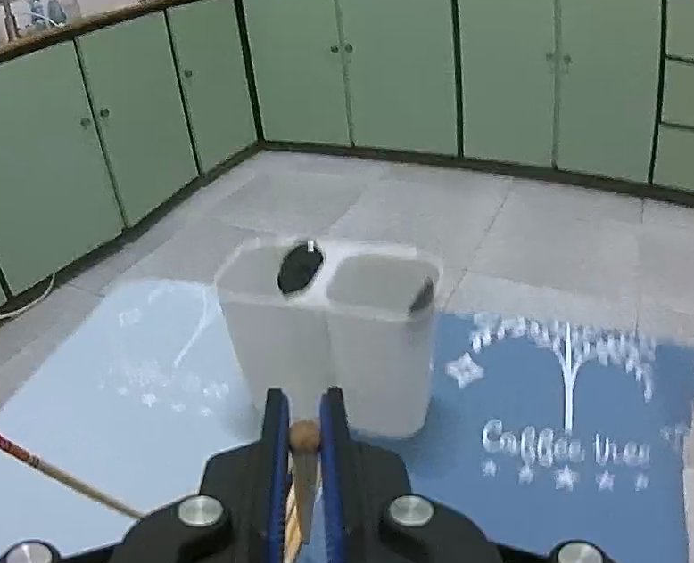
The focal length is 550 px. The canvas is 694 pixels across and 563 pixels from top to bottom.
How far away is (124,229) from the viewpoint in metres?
1.792

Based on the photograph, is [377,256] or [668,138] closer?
[377,256]

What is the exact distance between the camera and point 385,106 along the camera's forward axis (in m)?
2.076

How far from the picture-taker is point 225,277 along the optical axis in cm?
38.4

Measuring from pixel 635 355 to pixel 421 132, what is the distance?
1.755 metres

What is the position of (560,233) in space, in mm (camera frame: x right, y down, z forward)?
(668, -145, 1610)

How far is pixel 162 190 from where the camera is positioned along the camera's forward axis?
193.0cm

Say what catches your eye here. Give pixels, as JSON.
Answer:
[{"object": "wooden chopstick", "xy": [302, 476]}]

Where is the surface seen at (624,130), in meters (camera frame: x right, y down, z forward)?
(0.976, -0.516, 1.678)

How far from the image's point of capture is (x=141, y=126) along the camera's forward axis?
1766mm

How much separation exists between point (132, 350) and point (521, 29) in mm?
1692

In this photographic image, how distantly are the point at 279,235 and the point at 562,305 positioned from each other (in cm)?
90.8

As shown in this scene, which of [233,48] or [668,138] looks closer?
[668,138]

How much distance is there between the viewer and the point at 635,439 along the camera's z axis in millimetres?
366

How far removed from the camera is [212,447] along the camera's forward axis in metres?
0.404

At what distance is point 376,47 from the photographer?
1.948 meters

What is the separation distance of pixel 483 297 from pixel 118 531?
1.179 meters

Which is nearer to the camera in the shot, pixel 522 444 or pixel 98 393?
pixel 522 444
